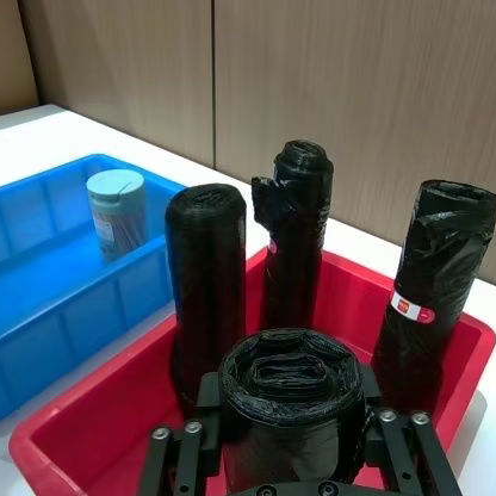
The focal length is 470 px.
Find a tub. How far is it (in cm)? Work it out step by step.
Position in the image: (116, 209)
Endpoints: (93, 219), (144, 208)
Apparent size = sqrt((144 - 93)^2 + (219 - 208)^2) = 52 px
True size: about 4.6 cm
Depth = focal length * true size / apparent size = 470 * 4.6 / 52 = 41.6 cm
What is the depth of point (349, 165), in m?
0.51
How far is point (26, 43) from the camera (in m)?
0.76
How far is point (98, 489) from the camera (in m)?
0.27
